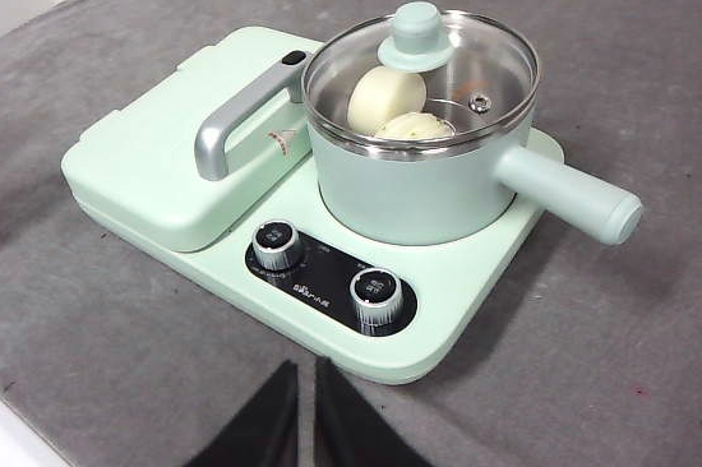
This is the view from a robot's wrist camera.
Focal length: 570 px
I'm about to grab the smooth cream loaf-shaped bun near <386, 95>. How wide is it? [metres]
Approx. 0.039 meters
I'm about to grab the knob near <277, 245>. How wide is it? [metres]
Approx. 0.033 meters
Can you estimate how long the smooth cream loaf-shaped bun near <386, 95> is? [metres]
Approx. 0.057 meters
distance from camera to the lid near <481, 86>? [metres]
Approx. 0.410 meters
